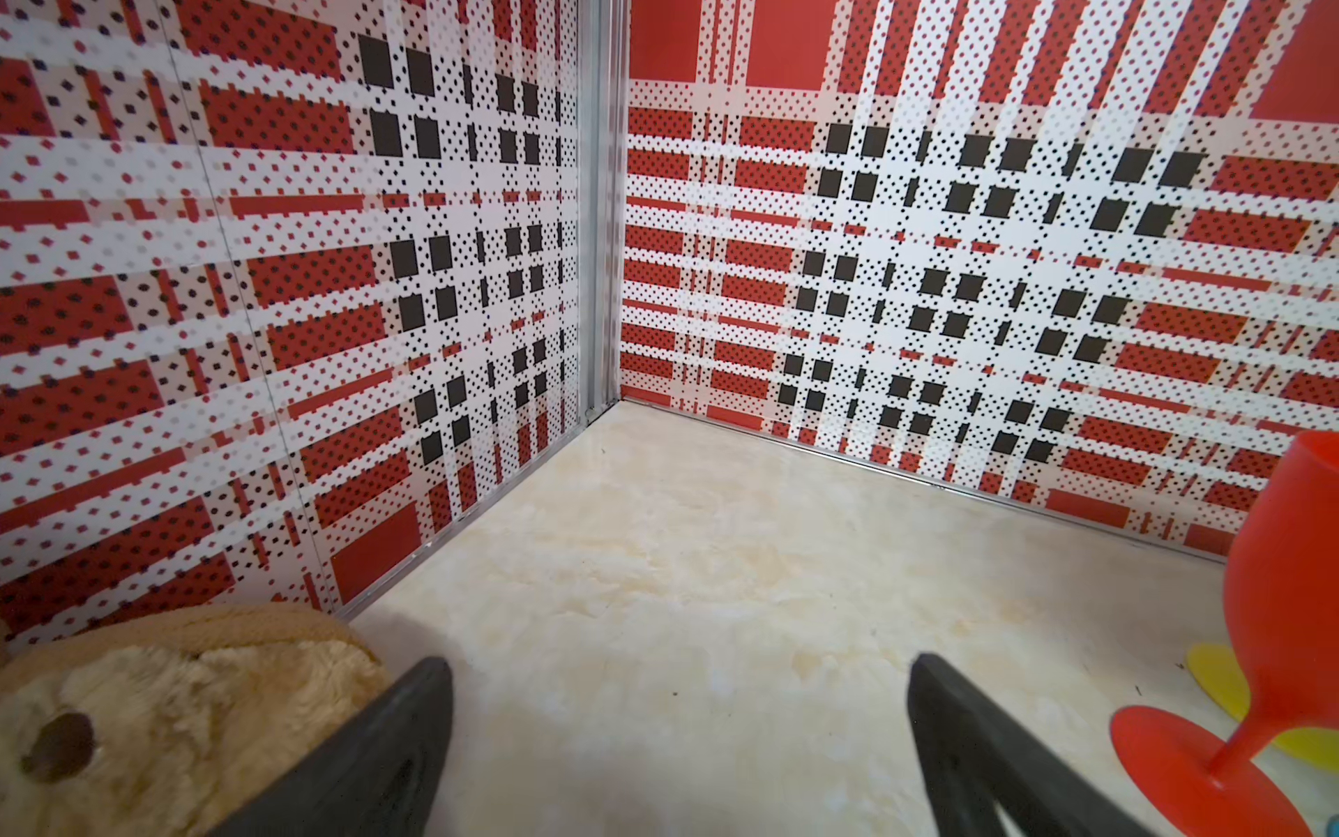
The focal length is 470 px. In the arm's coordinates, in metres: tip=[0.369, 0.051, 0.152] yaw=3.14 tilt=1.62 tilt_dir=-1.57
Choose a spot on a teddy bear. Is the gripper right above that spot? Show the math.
Teddy bear: at (144, 724)
Where the gripper would land: below the picture
Gap right in the picture: about -0.133 m
Gap up in the picture: about 0.014 m
Picture right, in the arm's axes = (cos(yaw), sin(yaw)) = (cos(3.14), sin(3.14)) = (-1.000, 0.002)
Picture up, in the arm's axes = (-sin(yaw), cos(yaw)) = (-0.002, -1.000)
Move = gap right * picture right + gap up * picture up = -0.133 * (-1.000, 0.002) + 0.014 * (-0.002, -1.000) = (0.133, -0.014) m
Goal = tip + move = (0.369, 0.051) + (0.133, -0.014) = (0.502, 0.037) m
Length of the move = sqrt(0.133^2 + (-0.014)^2) = 0.134 m
Lined up (within 0.02 m)? 0.134 >= 0.02, so no
